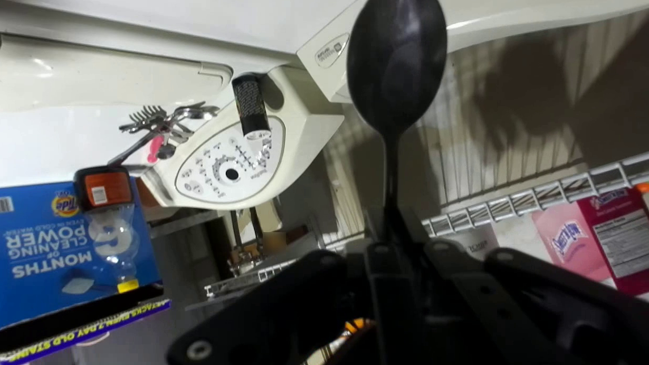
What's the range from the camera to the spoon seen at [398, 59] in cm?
16.1
